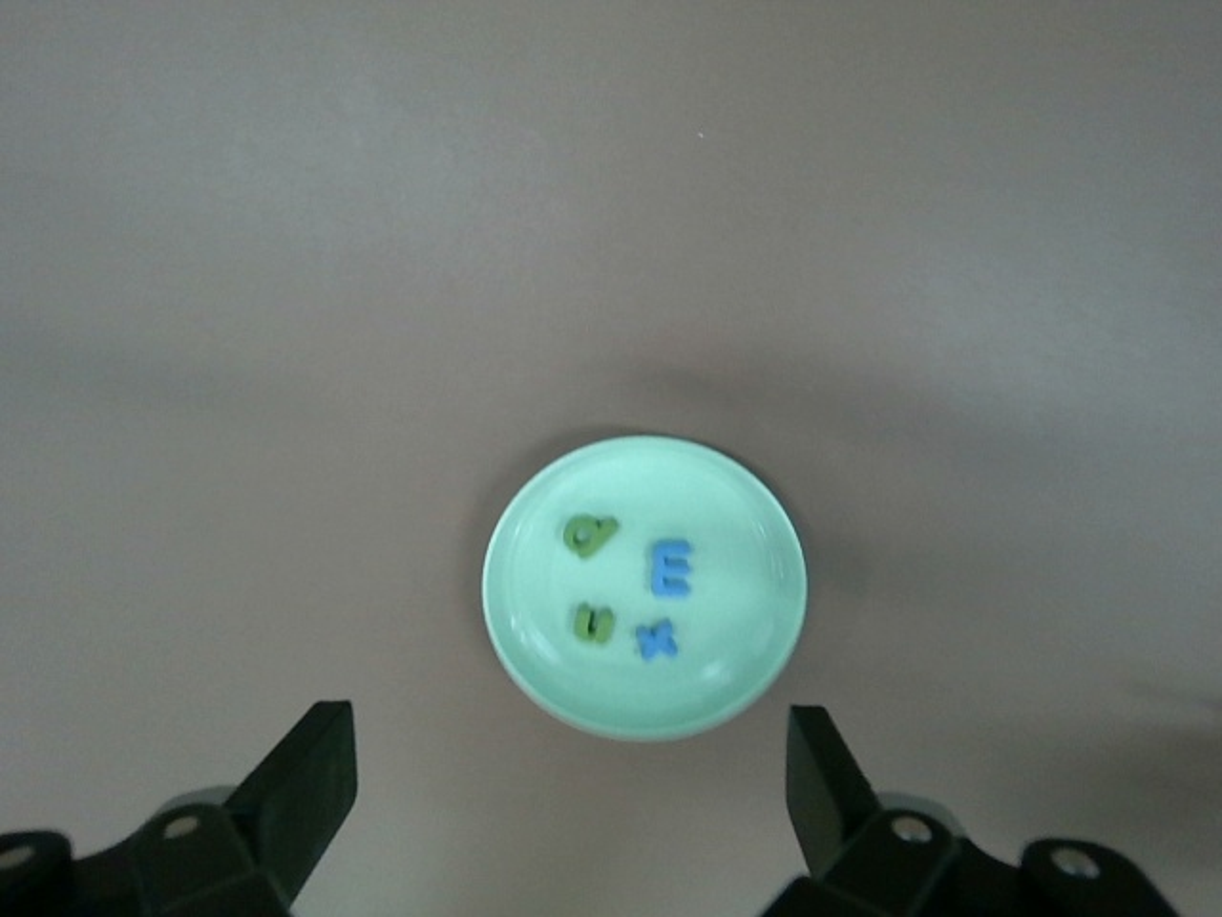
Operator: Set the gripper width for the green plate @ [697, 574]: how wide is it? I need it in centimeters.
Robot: 20.0 cm
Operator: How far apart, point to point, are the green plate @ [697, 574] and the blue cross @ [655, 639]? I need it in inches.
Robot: Best guess: 2.0 in.
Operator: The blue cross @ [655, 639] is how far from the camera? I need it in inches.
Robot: The blue cross @ [655, 639] sits about 19.0 in away.
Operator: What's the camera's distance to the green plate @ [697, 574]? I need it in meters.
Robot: Close to 0.480 m.
